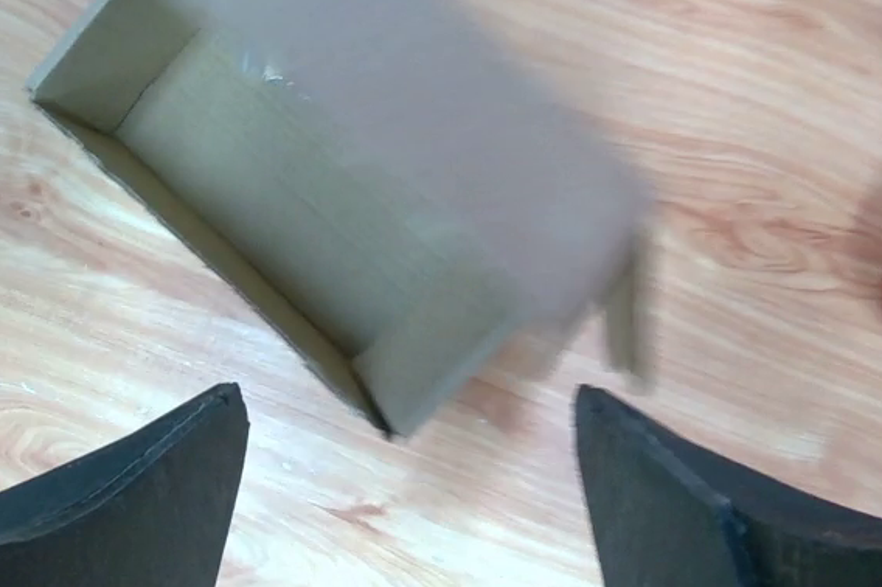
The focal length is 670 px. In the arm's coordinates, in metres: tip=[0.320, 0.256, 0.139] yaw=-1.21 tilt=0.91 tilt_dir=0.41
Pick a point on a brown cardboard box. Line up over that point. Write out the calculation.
Brown cardboard box: at (275, 115)
Where the gripper would land: (411, 382)
Gap right in the image ≈ -0.059 m
Gap up in the image ≈ 0.107 m
Image right, in the arm's axes = (cos(yaw), sin(yaw)) = (cos(-1.21), sin(-1.21)) = (0.353, -0.936)
Image up, in the arm's axes = (-sin(yaw), cos(yaw)) = (0.936, 0.353)
Move = gap right · image right + gap up · image up = -0.059 · (0.353, -0.936) + 0.107 · (0.936, 0.353) = (0.079, 0.093) m
Target = tip + move = (0.320, 0.256) + (0.079, 0.093) = (0.399, 0.349) m
Length of the move = √(0.079² + 0.093²) = 0.122 m
Lined up already (within 0.02 m)? 0.122 ≥ 0.02, so no
